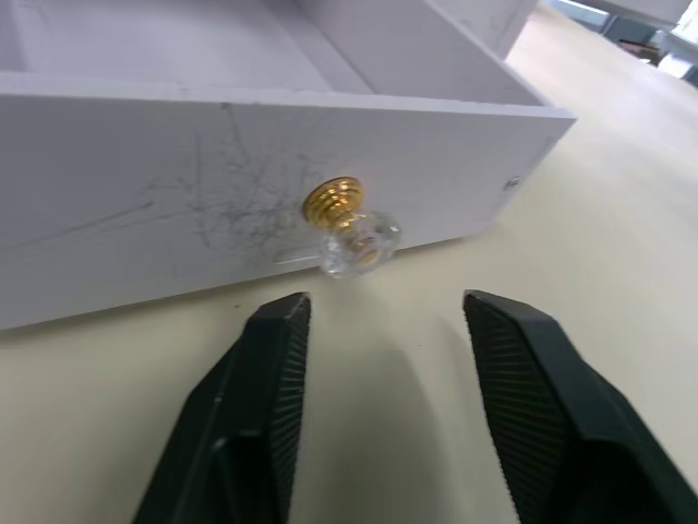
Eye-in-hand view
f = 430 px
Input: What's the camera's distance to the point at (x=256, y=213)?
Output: 85 millimetres from the camera.
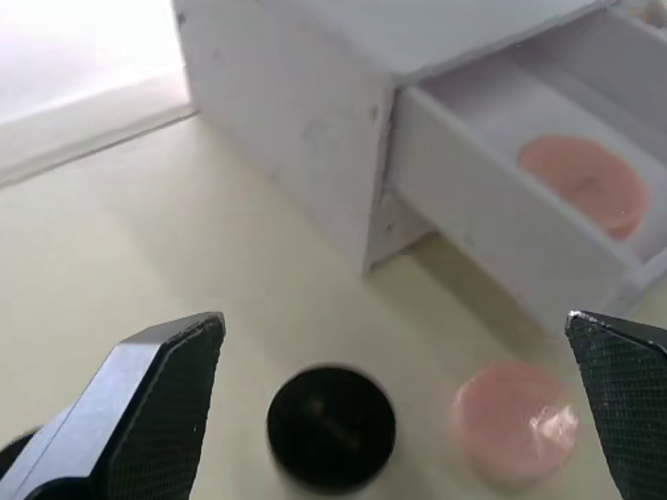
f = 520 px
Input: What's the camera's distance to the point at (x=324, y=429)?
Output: 203 millimetres from the camera.
